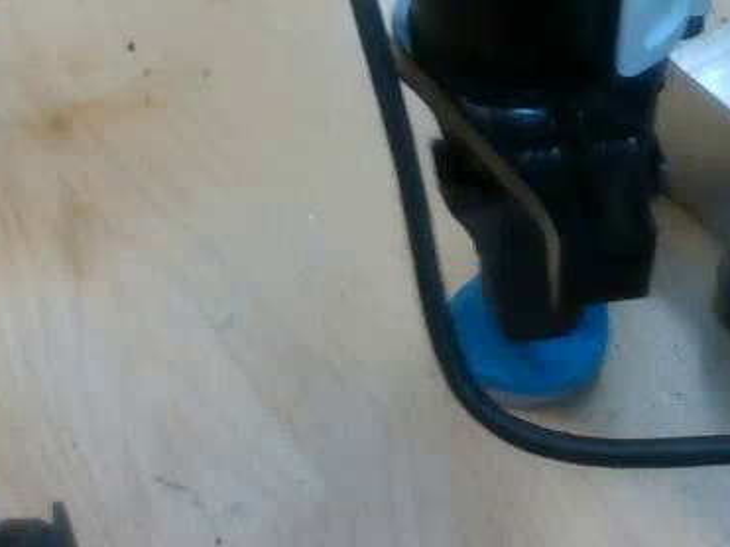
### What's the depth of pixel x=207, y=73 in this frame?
around 47.6 cm

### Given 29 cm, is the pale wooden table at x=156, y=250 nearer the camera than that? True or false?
false

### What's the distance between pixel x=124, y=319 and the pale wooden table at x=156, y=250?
around 3.1 cm

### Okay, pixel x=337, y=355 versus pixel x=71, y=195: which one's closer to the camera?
pixel x=337, y=355

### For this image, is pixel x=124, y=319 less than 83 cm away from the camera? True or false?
true

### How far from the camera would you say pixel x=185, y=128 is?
around 45.5 cm

